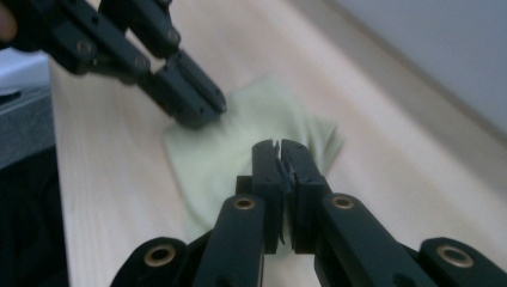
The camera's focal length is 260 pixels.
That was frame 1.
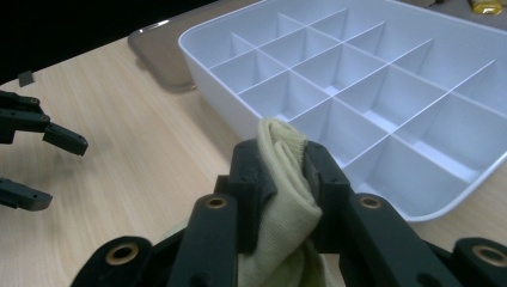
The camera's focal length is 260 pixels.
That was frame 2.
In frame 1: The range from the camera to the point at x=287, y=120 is 17.0 cm.
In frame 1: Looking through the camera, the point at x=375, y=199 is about 13.9 cm away.
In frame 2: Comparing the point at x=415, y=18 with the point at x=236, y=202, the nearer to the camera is the point at x=236, y=202.
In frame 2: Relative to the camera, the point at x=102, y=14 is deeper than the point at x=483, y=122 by 32.9 cm.
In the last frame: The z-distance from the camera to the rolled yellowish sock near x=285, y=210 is 7.6 cm.
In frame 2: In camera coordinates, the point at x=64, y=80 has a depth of 41.5 cm.
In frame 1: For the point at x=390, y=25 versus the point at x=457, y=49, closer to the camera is the point at x=457, y=49.
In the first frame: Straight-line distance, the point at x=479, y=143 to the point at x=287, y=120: 11.1 cm.
